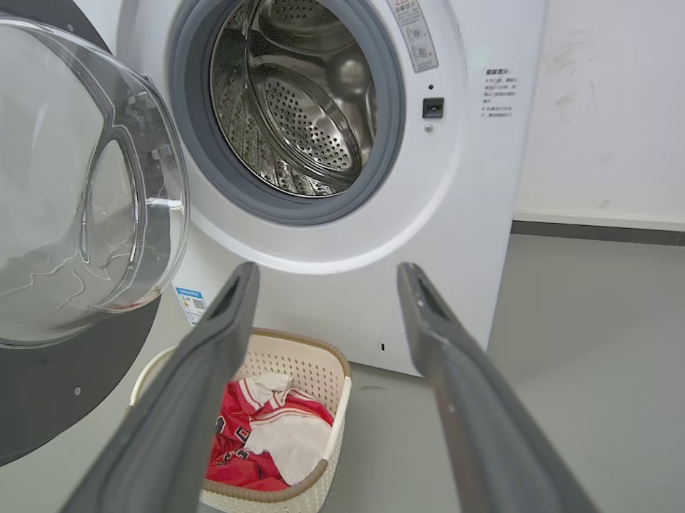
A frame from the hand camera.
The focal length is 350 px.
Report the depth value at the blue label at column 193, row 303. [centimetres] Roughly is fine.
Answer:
73 centimetres
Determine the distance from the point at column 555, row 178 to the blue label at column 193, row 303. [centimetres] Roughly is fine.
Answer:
94 centimetres
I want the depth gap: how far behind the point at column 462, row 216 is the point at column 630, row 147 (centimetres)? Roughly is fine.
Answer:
41 centimetres
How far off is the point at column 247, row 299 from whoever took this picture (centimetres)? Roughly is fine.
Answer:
10 centimetres
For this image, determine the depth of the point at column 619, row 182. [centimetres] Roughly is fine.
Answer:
90 centimetres
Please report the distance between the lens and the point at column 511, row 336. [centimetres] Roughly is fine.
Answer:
74 centimetres
